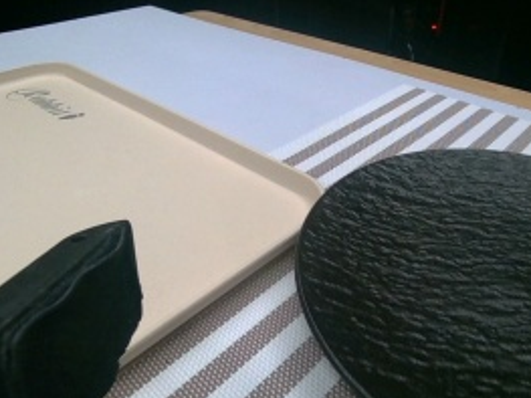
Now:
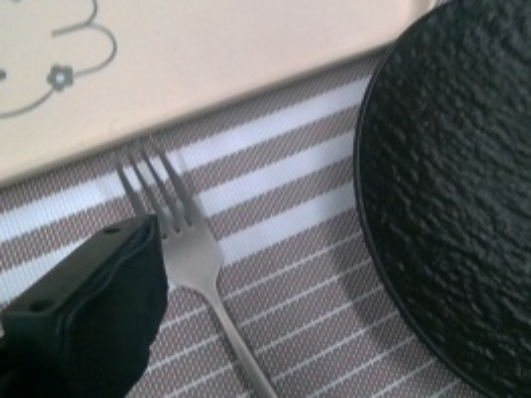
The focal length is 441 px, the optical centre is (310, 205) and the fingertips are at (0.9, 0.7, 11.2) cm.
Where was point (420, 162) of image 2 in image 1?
[378, 307]
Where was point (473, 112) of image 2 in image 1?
[402, 252]
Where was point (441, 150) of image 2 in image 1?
[391, 291]
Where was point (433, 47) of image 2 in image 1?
[338, 217]
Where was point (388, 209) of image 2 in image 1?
[367, 356]
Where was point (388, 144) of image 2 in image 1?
[338, 301]
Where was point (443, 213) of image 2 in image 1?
[427, 342]
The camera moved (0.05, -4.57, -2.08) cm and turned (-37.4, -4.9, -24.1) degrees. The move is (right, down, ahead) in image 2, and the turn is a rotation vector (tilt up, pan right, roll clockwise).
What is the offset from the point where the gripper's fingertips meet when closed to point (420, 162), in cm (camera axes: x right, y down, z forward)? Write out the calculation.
In image 1: (378, 307)
Lens distortion: small
Corrected for the turn = (378, 307) rotated by (37.4, 4.9, 24.1) degrees = (435, 44)
Parallax in y = 44 − 162 = -118 px
Pixels from centre = 44 − 205 = -161 px
Depth = (focal length × move down − pixels from centre × move ahead) / parallax = (441 × (-4.57) − (-161) × (-2.08)) / (-118) = (-2015.37 − 334.88) / (-118) = -2350.25 / (-118) = 19.9 cm
Right of the camera = (x − centre x) × depth / focal length = (420 − 310) × 19.9 / 441 = 5.0 cm
Down from the camera = (y − centre y) × depth / focal length = (162 − 205) × 19.9 / 441 = -1.9 cm
From the fingertips = (right, down, depth) − fingertips = (5.0, -1.9, 19.9) − (0.9, 0.7, 11.2) = (4.1, -2.6, 8.7) cm
Would closing now pinch that exact spot? no
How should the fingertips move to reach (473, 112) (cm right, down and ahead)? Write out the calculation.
In image 1: (402, 252)
Lens distortion: small
Corrected for the turn = (402, 252) rotated by (37.4, 4.9, 24.1) degrees = (493, -3)
Parallax in y = -3 − 112 = -115 px
Pixels from centre = -3 − 205 = -208 px
Depth = (focal length × move down − pixels from centre × move ahead) / parallax = (441 × (-4.57) − (-208) × (-2.08)) / (-115) = (-2015.37 − 432.64) / (-115) = -2448.01 / (-115) = 21.3 cm
Right of the camera = (x − centre x) × depth / focal length = (473 − 310) × 21.3 / 441 = 7.9 cm
Down from the camera = (y − centre y) × depth / focal length = (112 − 205) × 21.3 / 441 = -4.5 cm
From the fingertips = (right, down, depth) − fingertips = (7.9, -4.5, 21.3) − (0.9, 0.7, 11.2) = (7.0, -5.2, 10.1) cm
Would closing now pinch that exact spot? no
